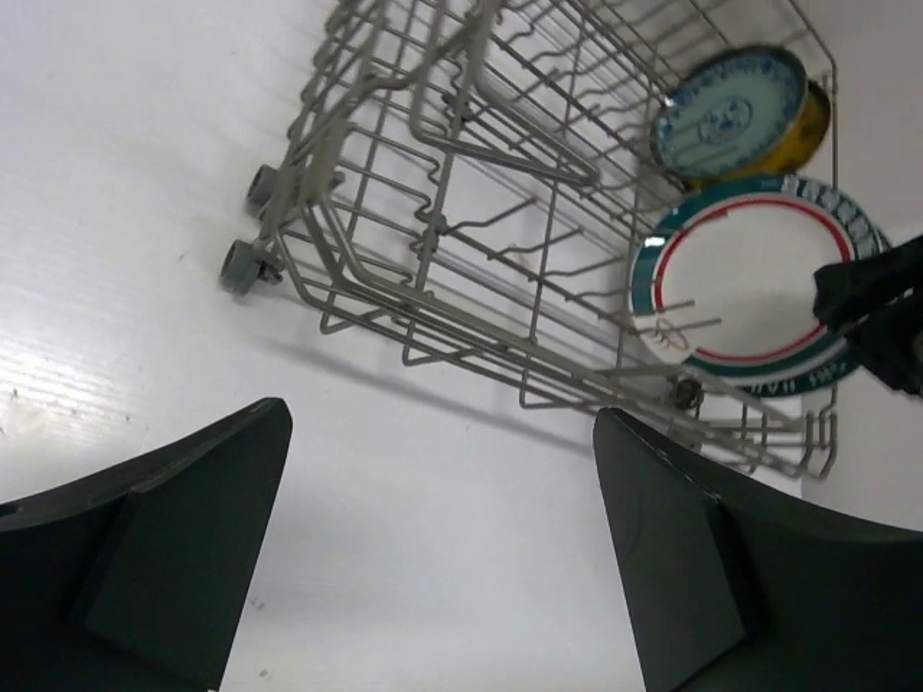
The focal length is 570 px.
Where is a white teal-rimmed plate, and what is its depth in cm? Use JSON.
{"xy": [723, 274], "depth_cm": 51.9}
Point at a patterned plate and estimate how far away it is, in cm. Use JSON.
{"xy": [731, 111], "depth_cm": 56.7}
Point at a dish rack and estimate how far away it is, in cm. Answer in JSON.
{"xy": [466, 193], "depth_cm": 46.3}
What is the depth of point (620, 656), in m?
0.516
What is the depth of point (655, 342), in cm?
51.5
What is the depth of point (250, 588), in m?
0.334
